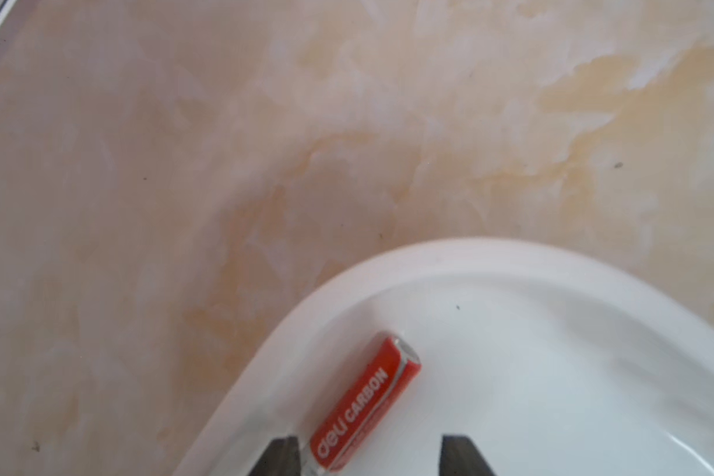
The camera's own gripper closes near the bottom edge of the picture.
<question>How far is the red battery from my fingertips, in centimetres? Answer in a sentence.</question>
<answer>The fingertips are 2.7 centimetres from the red battery.</answer>
